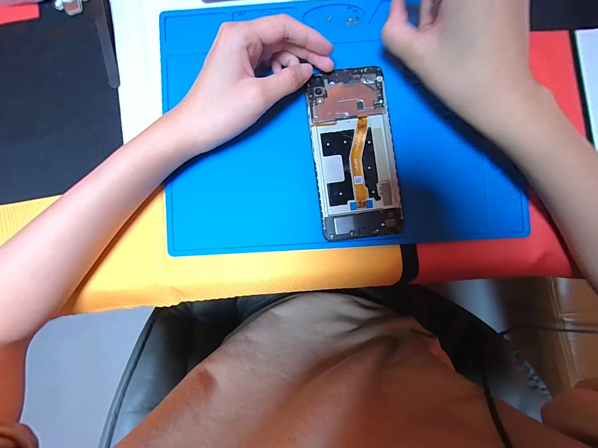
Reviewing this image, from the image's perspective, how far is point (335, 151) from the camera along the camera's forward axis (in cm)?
23.9

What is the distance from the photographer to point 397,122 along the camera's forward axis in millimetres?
245

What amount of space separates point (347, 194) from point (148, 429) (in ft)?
0.765

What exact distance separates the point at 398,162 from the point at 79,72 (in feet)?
1.026

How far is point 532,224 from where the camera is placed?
23.4cm

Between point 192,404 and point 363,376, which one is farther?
point 363,376

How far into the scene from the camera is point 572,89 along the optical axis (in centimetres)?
24.0

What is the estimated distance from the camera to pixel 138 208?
238 mm

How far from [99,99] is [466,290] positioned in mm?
1253

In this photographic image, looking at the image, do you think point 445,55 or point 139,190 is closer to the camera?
point 445,55

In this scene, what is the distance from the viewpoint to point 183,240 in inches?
9.58

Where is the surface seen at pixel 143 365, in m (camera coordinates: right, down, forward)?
(-0.240, 0.219, 0.410)

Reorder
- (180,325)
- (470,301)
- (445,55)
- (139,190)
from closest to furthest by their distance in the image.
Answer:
1. (445,55)
2. (139,190)
3. (180,325)
4. (470,301)

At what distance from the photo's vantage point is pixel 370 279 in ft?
0.824

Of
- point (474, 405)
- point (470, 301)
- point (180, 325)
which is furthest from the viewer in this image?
point (470, 301)

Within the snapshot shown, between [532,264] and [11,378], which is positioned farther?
[532,264]

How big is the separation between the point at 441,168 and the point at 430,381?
248 mm

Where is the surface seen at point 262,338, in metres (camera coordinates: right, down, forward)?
(-0.047, 0.146, 0.340)

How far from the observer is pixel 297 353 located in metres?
0.352

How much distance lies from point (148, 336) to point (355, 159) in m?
0.418

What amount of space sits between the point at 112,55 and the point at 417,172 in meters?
0.304

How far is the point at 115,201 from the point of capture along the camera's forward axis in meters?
0.205

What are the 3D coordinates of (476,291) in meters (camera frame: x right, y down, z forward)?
(0.689, 0.263, 1.028)
